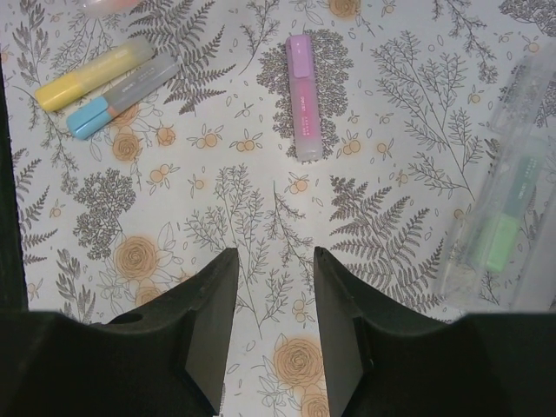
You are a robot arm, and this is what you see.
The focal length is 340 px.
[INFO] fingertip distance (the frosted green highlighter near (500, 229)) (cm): 24.0
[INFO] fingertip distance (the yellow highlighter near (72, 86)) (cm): 28.9
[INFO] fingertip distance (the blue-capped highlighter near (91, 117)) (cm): 25.9
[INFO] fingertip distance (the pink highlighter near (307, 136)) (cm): 17.4
